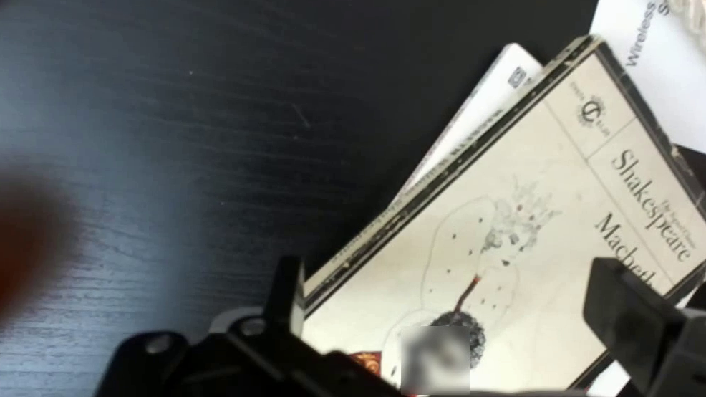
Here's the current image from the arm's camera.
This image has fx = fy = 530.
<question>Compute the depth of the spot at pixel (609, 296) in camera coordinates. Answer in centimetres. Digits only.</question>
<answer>14.5</answer>
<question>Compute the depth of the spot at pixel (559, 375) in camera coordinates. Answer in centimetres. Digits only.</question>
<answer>21.7</answer>
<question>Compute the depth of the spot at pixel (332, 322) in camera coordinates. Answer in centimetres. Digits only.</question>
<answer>19.1</answer>
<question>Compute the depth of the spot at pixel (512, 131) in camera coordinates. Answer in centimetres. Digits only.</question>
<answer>20.1</answer>
